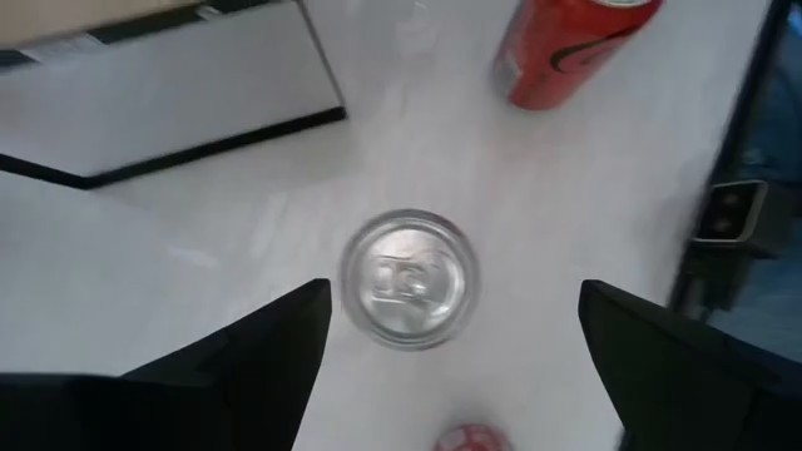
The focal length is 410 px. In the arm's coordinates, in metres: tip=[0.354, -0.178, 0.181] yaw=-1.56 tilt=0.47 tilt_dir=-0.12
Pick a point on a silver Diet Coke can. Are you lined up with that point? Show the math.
Silver Diet Coke can: pixel (410, 277)
Going straight down, the gripper lands at: (420, 292)
Error right in the image ≈ -0.004 m
Error up in the image ≈ 0.007 m
Image right, in the arm's axes = (cos(yaw), sin(yaw)) = (cos(-1.56), sin(-1.56)) = (0.011, -1.000)
Image up, in the arm's axes = (-sin(yaw), cos(yaw)) = (1.000, 0.011)
Move = error right × image right + error up × image up = -0.004 × (0.011, -1.000) + 0.007 × (1.000, 0.011) = (0.007, 0.004) m
Goal = tip + move = (0.354, -0.178) + (0.007, 0.004) = (0.361, -0.174) m
Length of the move = √(0.007² + 0.004²) = 0.008 m
Lined up (within 0.02 m)? 0.008 < 0.02, so yes
